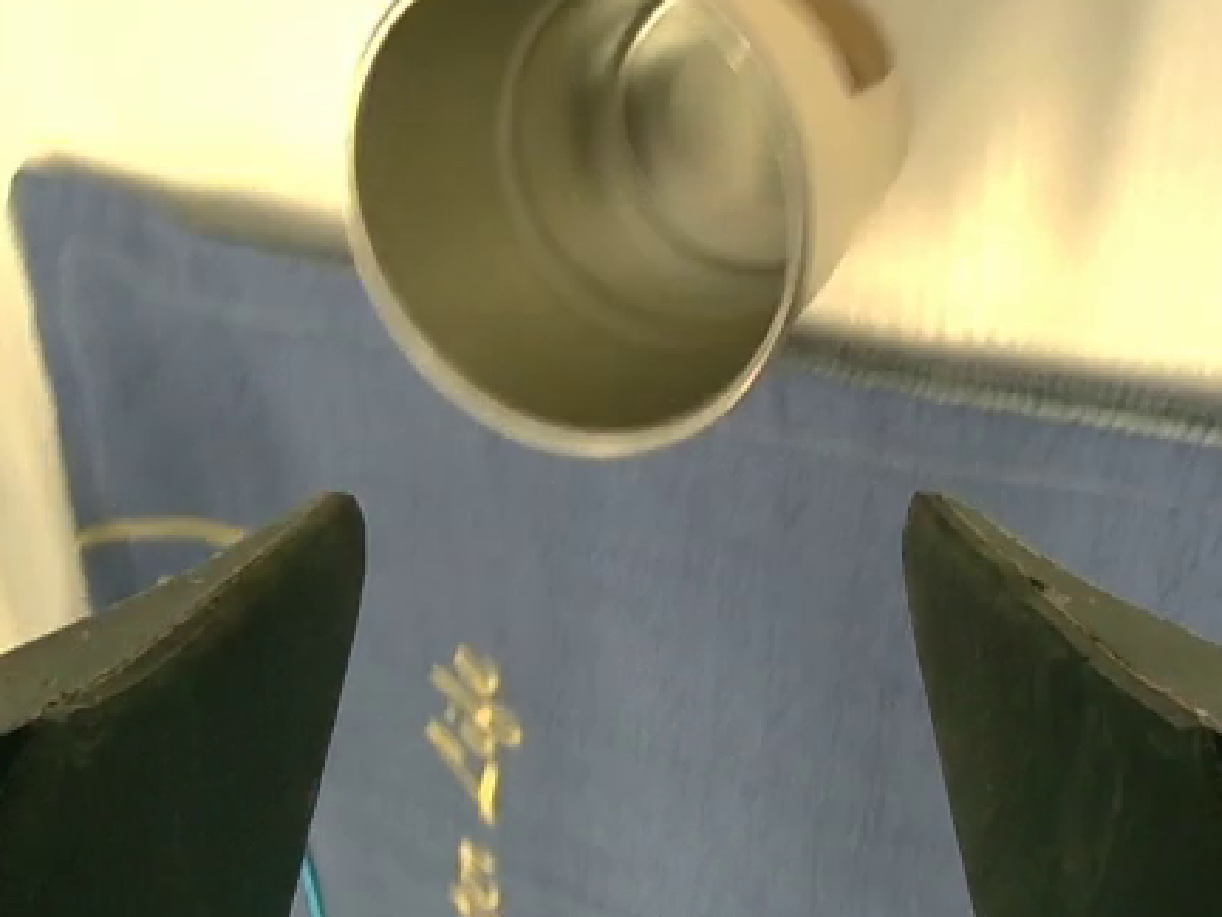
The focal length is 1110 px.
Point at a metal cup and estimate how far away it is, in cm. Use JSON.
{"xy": [623, 148], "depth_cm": 23.6}
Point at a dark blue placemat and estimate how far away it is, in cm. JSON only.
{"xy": [632, 793], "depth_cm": 30.9}
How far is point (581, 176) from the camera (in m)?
0.228
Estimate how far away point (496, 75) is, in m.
0.195
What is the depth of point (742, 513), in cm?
25.9
